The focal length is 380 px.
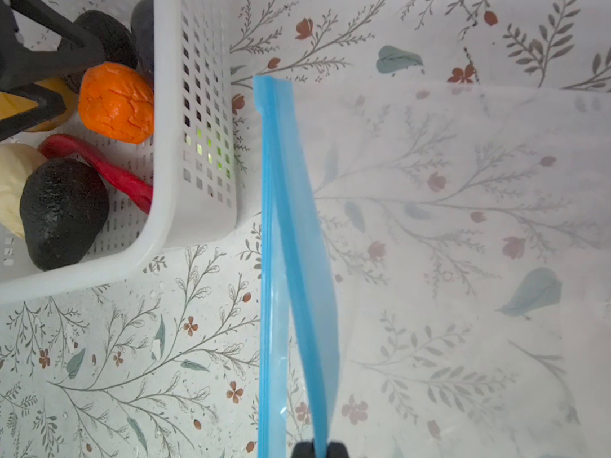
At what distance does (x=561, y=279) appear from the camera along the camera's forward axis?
188 millimetres

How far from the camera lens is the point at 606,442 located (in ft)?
0.55

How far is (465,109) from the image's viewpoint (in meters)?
0.23

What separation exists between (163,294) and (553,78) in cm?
30.8

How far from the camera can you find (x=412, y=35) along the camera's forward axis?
249 mm

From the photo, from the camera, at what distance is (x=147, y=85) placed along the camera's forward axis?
1.037ft

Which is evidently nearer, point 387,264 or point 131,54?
point 387,264

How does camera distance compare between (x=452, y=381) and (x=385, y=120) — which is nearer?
(x=452, y=381)

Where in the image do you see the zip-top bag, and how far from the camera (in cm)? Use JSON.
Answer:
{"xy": [486, 271], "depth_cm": 20.6}

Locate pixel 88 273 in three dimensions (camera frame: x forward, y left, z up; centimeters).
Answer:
(19.8, 11.1, -2.2)

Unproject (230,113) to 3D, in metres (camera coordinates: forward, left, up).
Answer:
(0.300, 0.057, 0.083)

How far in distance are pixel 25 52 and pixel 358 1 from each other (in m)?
0.21

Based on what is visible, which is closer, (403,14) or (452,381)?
(452,381)

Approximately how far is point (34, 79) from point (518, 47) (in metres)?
0.28

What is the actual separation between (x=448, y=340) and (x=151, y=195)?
0.794 ft

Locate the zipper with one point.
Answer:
[282,214]

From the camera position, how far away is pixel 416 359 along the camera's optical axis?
21.6 centimetres

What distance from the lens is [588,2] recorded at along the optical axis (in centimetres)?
20.4

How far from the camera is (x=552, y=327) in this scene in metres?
0.19
